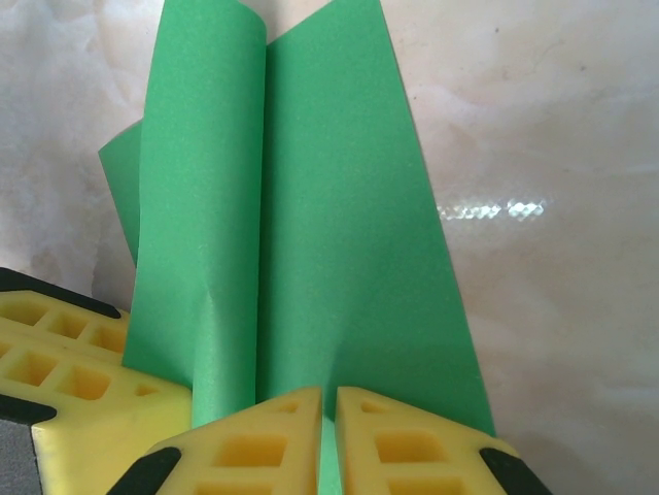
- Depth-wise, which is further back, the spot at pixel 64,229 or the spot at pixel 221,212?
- The spot at pixel 64,229.
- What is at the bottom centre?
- It is a pair of pointed gripper fingers with hollow openings.
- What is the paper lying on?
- A shiny, marbled surface
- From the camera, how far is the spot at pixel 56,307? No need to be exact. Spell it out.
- One hundred eleven millimetres.
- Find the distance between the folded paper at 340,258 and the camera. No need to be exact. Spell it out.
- Eighty-seven millimetres.
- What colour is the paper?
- Green
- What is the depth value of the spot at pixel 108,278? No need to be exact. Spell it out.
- One hundred thirty-four millimetres.
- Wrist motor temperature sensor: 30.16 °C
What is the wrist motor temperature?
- The wrist motor temperature is 30.16 °C.
